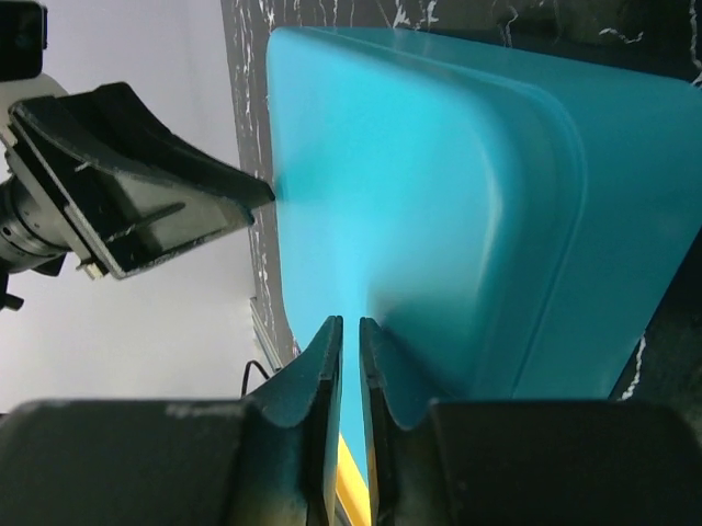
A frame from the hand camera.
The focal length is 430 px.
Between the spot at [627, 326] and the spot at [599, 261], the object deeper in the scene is the spot at [627, 326].
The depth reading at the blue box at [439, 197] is 9.8 centimeters.
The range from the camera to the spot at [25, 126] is 20.8 centimeters.
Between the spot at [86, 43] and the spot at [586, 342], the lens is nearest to the spot at [586, 342].
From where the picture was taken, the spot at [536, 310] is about 9.6 centimeters away.
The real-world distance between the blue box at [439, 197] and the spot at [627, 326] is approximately 7.2 centimeters.
